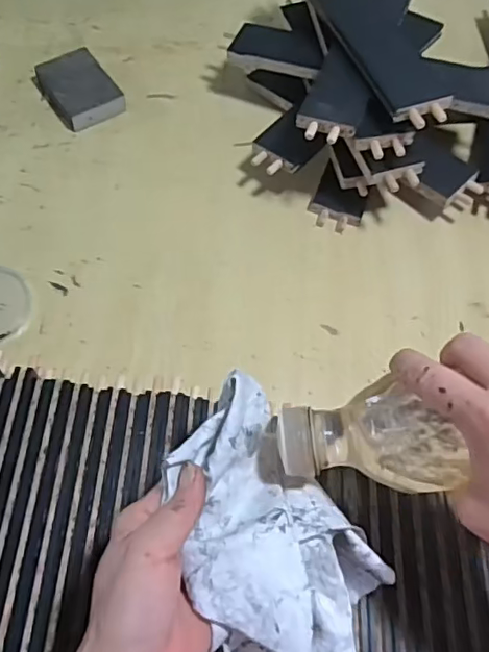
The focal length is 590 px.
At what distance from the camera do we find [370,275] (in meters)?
0.600

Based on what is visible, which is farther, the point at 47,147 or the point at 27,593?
the point at 47,147

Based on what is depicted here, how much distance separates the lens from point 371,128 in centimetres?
54.0

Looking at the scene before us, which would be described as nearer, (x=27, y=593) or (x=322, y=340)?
(x=27, y=593)

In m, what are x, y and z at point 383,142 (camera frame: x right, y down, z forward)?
(0.127, -0.170, 0.542)

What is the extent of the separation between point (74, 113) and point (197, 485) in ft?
1.602

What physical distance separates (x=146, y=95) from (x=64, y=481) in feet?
1.556

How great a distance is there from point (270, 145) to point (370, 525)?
378 millimetres

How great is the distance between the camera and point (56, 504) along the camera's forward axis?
42.8 cm

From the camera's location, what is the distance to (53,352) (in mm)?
530

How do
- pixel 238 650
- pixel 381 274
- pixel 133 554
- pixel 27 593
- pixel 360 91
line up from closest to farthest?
pixel 133 554 < pixel 238 650 < pixel 27 593 < pixel 360 91 < pixel 381 274

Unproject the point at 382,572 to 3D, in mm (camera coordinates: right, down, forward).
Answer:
(86, 154, 384)

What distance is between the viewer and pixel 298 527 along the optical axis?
345 millimetres

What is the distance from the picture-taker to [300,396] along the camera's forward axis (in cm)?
53.5

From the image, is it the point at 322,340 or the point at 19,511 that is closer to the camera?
the point at 19,511

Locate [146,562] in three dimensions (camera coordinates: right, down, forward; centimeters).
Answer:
(-5.1, 12.1, 30.6)

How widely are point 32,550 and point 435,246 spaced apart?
47.5 centimetres

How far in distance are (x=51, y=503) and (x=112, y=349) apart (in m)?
0.159

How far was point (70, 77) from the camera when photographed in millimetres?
667

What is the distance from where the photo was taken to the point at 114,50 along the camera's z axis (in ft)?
2.388

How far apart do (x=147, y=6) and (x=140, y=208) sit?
342mm

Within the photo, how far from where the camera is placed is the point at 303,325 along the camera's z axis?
574 mm

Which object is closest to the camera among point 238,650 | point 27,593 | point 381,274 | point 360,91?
point 238,650
